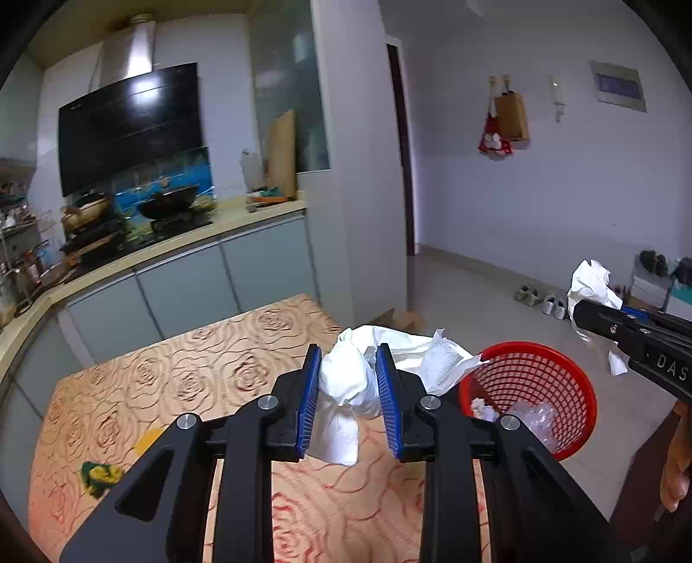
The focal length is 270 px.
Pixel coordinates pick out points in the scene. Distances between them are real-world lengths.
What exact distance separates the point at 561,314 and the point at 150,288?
215.5 cm

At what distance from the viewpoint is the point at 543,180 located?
130.4cm

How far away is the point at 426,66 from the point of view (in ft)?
5.122

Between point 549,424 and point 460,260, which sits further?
point 460,260

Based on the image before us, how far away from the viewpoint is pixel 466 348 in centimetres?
126.0

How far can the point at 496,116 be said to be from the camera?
130.7cm

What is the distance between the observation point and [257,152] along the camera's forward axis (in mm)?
1358

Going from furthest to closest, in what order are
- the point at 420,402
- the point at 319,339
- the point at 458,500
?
the point at 319,339, the point at 420,402, the point at 458,500

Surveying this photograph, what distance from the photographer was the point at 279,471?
213 millimetres

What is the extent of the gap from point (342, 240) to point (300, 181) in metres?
0.337

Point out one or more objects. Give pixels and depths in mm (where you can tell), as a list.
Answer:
- red mesh basket (562, 381)
- table (182, 368): 359 mm
- green-yellow scrap (97, 474)
- stove (144, 239): 905 mm
- crumpled white tissue (350, 386): 101 mm

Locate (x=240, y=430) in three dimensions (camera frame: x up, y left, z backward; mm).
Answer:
(-39, 29, -62)

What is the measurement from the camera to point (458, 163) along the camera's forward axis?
1801 mm

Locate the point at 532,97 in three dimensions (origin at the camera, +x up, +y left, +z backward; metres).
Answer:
(1.239, -1.217, -1.072)

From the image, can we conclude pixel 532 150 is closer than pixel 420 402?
No

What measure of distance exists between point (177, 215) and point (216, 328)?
867 millimetres

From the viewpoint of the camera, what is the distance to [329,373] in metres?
0.105

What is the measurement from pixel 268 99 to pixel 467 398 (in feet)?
4.750
